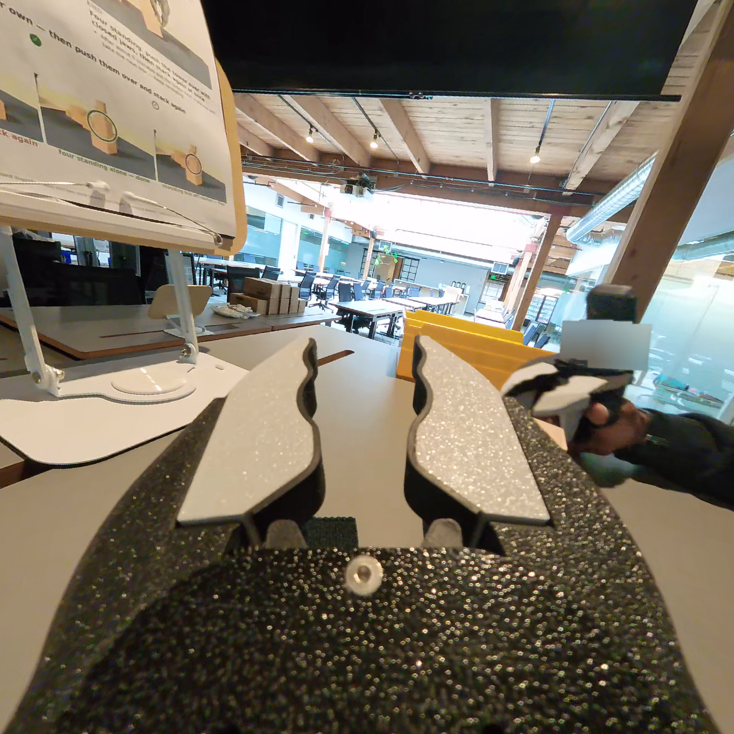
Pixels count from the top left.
### Which one is less deep in the scene, point (392, 406) or point (70, 207)?
Point (70, 207).

### distance camera point (481, 388)
Around 98 millimetres.

### What distance is point (556, 115) from the camera at?
Around 3624 millimetres.

### From the camera, how far is point (26, 565)?
Around 147 millimetres.

### What's the z-distance of point (668, 225) from the camera?
Around 1370 millimetres.

### the depth at point (98, 492)?
Around 194 millimetres.

